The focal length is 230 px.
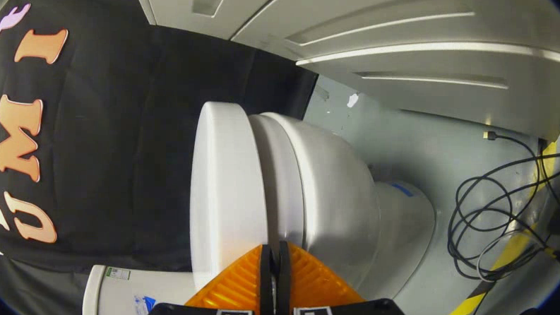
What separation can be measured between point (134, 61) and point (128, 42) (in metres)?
0.111

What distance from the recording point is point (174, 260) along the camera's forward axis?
4.237ft

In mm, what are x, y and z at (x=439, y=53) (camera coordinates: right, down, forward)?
(158, -115, 157)

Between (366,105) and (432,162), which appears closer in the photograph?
(432,162)

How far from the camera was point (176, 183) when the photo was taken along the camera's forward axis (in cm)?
109.3

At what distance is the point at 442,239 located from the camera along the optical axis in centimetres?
33.9

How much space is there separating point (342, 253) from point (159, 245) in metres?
1.406

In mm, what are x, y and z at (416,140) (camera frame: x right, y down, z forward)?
(321, -44, 464)

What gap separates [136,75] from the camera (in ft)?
2.561

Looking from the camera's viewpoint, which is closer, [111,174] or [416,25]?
[416,25]

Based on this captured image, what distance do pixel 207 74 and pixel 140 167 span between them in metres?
0.608

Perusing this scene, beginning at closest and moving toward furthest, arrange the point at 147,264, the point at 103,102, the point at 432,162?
the point at 432,162, the point at 103,102, the point at 147,264

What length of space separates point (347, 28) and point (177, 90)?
35.79 inches

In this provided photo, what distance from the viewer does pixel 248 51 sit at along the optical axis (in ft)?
3.276

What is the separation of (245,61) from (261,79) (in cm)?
14.0

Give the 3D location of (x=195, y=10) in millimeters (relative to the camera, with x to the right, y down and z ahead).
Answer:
(-107, -216, 218)

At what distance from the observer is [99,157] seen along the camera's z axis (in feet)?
2.676

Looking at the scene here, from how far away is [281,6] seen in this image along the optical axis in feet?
0.601

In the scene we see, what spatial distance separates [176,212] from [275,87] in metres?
0.972

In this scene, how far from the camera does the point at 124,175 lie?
920 millimetres

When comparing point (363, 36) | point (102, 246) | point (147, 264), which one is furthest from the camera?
point (147, 264)

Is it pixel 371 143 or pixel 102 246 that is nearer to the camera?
pixel 371 143

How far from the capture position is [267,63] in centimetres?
108.0
